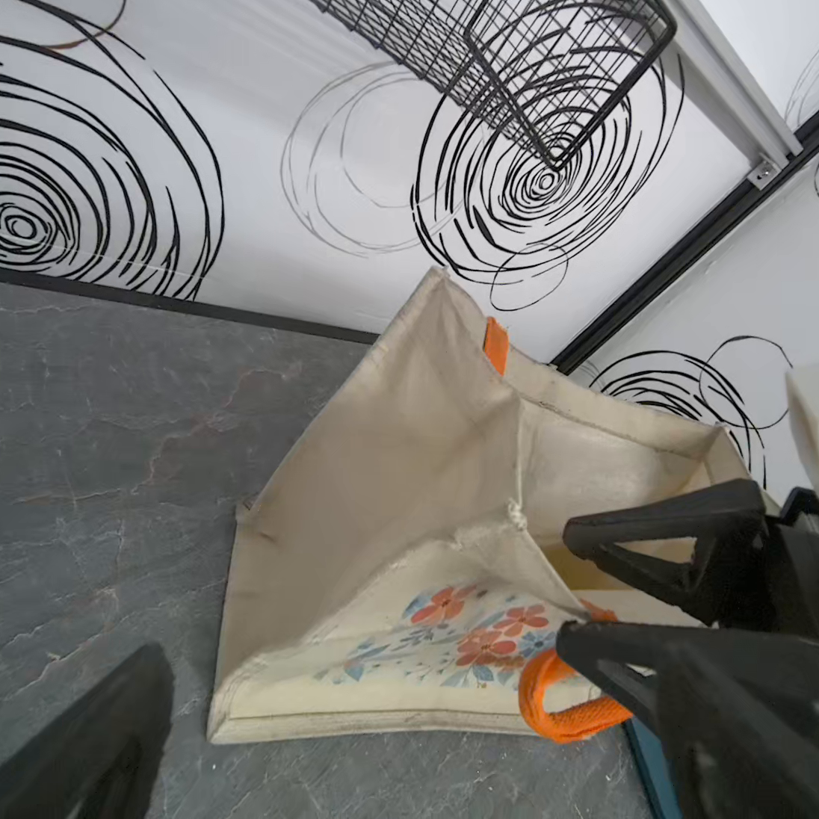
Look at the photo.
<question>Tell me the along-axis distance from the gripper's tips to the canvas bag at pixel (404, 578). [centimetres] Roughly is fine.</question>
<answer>10 cm</answer>
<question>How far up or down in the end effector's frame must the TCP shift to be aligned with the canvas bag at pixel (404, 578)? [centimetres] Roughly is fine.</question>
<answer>down: 9 cm</answer>
